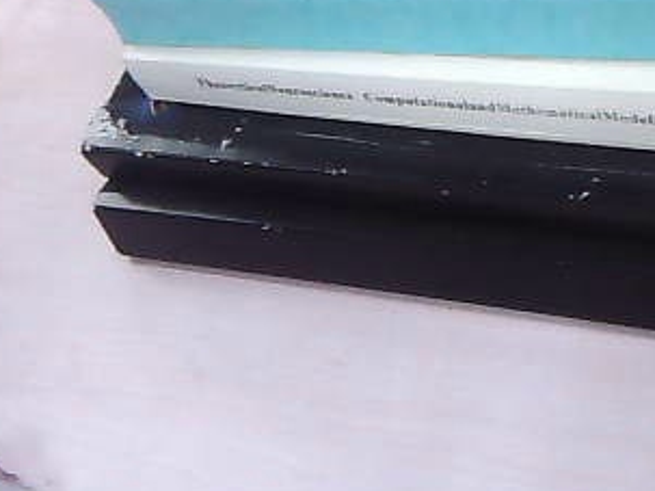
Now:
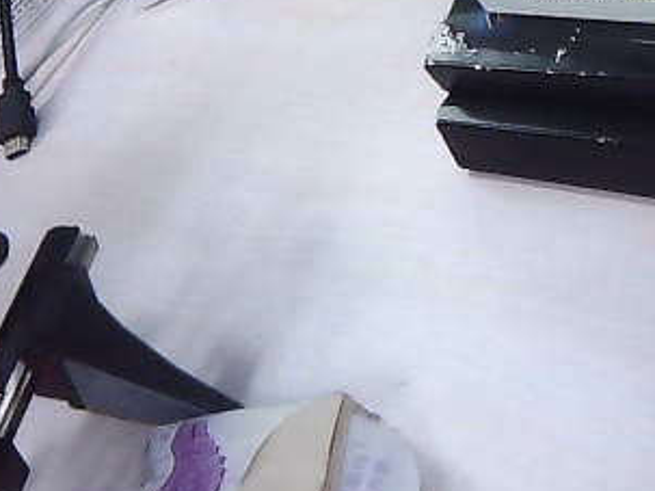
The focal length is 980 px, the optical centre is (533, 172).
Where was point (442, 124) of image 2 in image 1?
[100, 210]
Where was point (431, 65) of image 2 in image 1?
[89, 151]
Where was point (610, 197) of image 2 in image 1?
[275, 282]
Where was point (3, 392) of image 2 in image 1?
out of view
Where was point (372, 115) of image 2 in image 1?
[24, 199]
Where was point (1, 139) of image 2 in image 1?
out of view
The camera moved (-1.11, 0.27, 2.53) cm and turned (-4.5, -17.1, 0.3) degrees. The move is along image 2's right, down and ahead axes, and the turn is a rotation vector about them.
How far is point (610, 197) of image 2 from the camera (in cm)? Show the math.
In image 1: (275, 282)
Lens distortion: small
With the camera's turn undone = (275, 282) rotated by (4.5, 17.1, -0.3) degrees = (574, 202)
Disparity in x = 574 - 610 = -36 px
Pixels from centre = 574 - 533 = 41 px
Depth = (focal length * move right - pixels from centre * move ahead) / disparity = (980 * (-1.11) - 41 * 2.53) / (-36) = (-1087.8 - 103.73) / (-36) = -1191.53 / (-36) = 33.1 cm
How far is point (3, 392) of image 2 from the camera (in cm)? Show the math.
In image 1: out of view, so can't triangulate
Depth by eye ~ 31.1 cm
